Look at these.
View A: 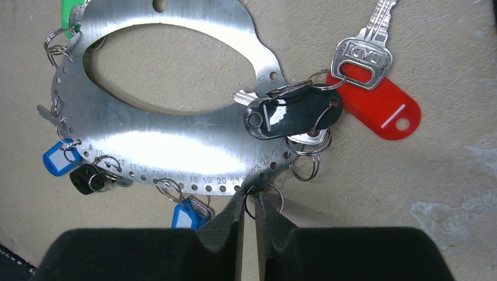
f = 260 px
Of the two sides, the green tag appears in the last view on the left.
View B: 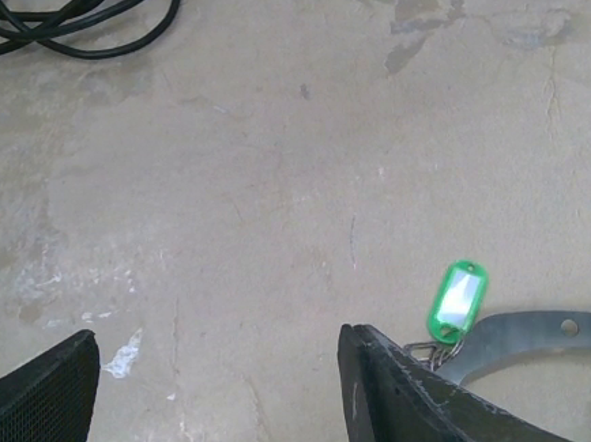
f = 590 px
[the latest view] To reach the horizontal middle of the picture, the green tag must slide left.
